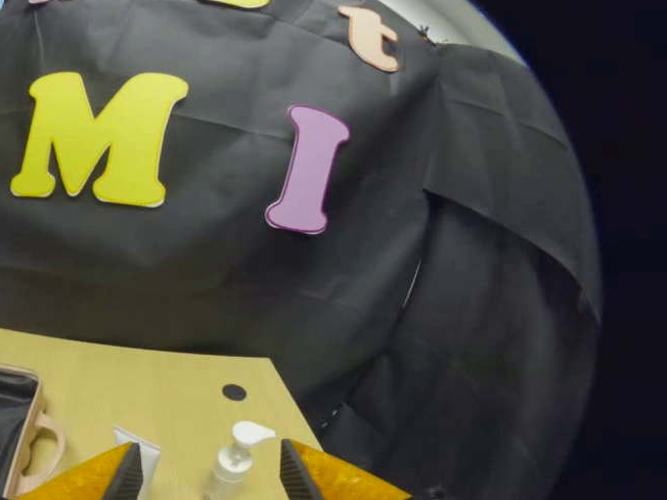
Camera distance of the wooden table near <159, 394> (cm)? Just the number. 48.3
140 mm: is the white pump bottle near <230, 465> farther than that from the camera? Yes
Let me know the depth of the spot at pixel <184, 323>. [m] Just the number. 0.633
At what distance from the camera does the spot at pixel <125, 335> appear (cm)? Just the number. 56.9
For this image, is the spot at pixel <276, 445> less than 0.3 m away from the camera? No
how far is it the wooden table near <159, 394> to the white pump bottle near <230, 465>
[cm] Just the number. 31.1
